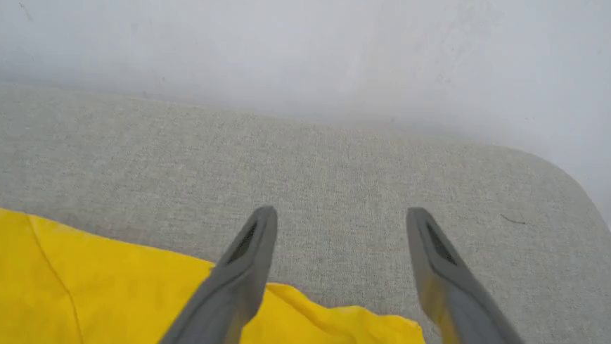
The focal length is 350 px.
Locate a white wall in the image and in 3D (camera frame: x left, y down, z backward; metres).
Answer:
[344, 5], at (-0.036, -0.153, -0.314)

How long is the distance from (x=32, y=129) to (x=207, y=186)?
0.140 metres

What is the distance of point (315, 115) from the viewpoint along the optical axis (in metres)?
0.430

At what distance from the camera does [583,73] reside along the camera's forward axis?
0.339m

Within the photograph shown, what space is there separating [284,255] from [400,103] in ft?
0.852

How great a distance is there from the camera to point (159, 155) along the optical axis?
260 mm

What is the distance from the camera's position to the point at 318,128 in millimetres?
305

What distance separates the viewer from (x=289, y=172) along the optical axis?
0.859ft

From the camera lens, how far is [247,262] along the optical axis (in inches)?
3.39

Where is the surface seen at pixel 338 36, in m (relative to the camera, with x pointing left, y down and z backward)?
(-0.033, -0.134, -0.342)

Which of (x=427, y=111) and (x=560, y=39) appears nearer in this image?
(x=560, y=39)

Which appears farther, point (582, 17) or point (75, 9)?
point (75, 9)

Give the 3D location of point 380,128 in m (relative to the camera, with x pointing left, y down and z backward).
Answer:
(-0.094, -0.055, -0.433)

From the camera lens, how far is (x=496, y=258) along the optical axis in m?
0.233

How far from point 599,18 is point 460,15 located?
0.131m

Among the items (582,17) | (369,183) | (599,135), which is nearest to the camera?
(369,183)

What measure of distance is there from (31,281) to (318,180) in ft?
0.555

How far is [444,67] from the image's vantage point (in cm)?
35.6
